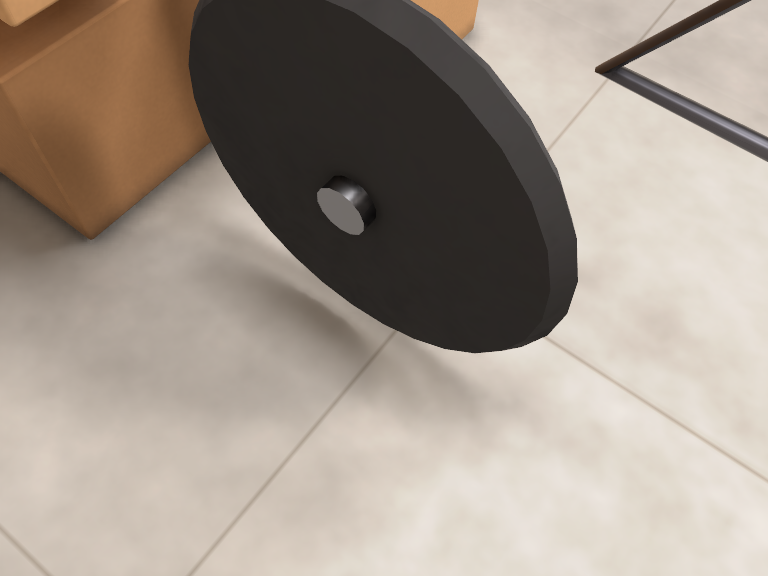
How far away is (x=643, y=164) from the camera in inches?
42.92

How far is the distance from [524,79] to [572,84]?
83 mm

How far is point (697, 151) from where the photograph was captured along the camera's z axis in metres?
1.109

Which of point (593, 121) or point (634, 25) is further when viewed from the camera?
point (634, 25)

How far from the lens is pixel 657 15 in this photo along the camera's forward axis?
4.189 feet

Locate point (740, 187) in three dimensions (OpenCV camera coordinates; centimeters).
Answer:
(56.3, -15.9, 107.5)

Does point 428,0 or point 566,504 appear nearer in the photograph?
point 566,504

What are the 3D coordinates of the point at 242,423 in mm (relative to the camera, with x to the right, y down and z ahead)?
(-176, 169, 848)

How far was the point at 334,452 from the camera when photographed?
0.835 meters

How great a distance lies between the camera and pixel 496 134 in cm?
49.2

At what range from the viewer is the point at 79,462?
2.676 ft

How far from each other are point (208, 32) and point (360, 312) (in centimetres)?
42.7

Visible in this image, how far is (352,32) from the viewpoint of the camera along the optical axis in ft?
1.664

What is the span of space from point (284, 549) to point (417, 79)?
21.55 inches

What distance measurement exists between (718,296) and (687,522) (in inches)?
13.10

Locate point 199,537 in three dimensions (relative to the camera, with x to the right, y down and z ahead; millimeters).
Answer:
(-211, 286, 779)

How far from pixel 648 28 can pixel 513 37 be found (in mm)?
258

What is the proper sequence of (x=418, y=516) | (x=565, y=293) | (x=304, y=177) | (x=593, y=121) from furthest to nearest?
(x=593, y=121) > (x=418, y=516) > (x=304, y=177) > (x=565, y=293)

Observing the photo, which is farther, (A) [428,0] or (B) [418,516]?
(A) [428,0]

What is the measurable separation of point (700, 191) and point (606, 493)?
1.707 feet

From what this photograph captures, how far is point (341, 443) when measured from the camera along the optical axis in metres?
0.841

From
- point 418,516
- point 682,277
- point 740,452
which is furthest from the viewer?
point 682,277

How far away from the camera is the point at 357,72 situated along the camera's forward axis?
536mm
